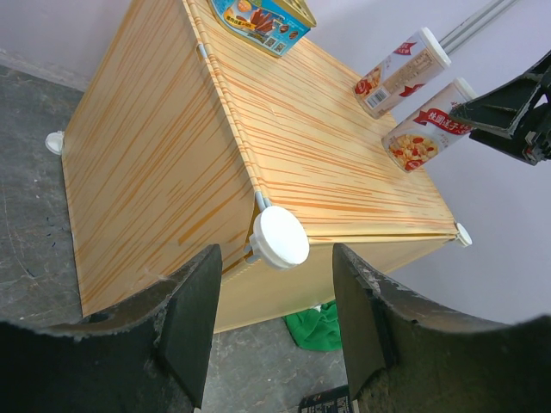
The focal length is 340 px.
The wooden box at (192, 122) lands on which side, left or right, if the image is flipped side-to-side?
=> Right
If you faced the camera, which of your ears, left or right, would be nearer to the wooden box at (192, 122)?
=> Right
